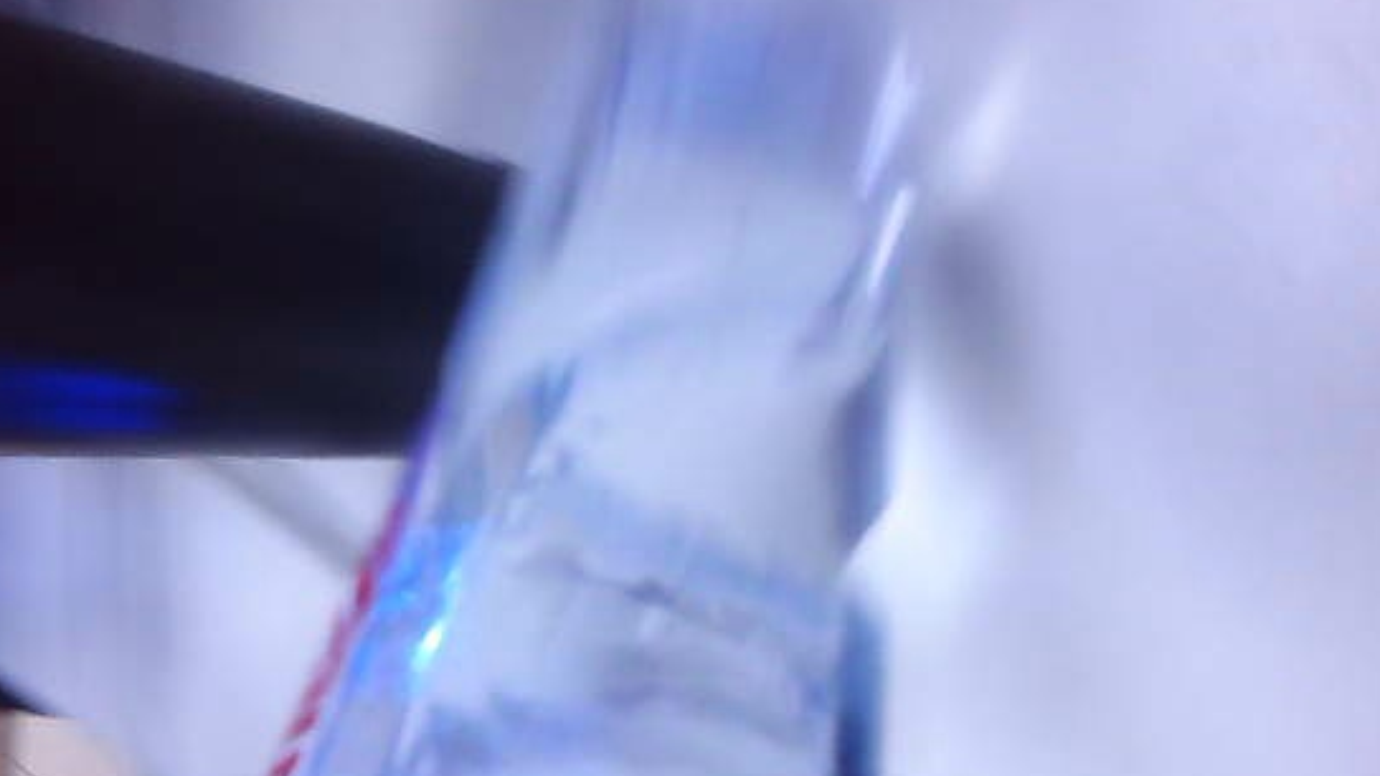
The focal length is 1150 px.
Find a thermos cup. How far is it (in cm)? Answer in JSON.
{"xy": [120, 270], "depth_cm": 15.9}
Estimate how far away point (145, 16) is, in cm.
34.2
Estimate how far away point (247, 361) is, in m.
0.179
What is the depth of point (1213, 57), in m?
0.173
